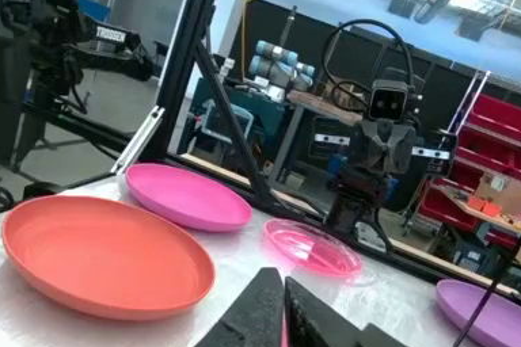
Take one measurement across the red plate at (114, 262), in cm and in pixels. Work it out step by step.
Actual size ~ 19.0 cm
Edge pixels: (5, 225), (207, 292)
Size in the image = sqrt((207 - 5)**2 + (292 - 225)**2) = 213 px
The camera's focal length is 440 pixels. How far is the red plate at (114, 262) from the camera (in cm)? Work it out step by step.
Depth = focal length * actual size / size in the image = 440 * 19.0 / 213 = 39.2 cm
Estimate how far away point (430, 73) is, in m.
3.833
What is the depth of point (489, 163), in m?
3.529
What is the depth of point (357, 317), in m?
0.514
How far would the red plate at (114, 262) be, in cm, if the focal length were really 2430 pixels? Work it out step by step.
Depth = focal length * actual size / size in the image = 2430 * 19.0 / 213 = 216.8 cm
